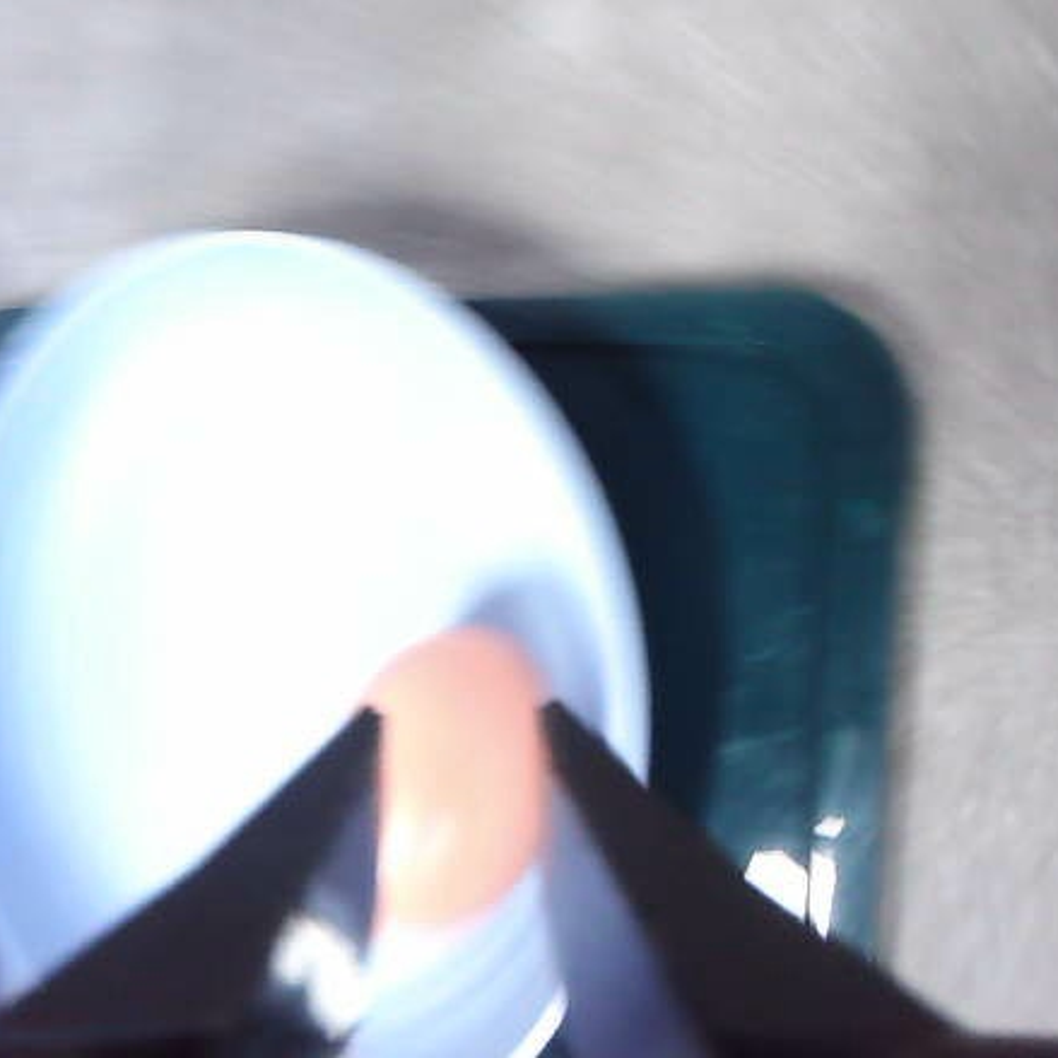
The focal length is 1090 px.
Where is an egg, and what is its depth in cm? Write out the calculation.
Location: (466, 762)
Edge pixels: (454, 630), (464, 917)
Span in the image = √((464 - 454)² + (917 - 630)²) = 287 px
True span ≈ 5.1 cm
Depth = focal length × true span / span in the image = 1090 × 5.1 / 287 = 19.4 cm
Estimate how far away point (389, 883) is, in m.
0.194
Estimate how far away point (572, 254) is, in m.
0.228
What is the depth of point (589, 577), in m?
0.204
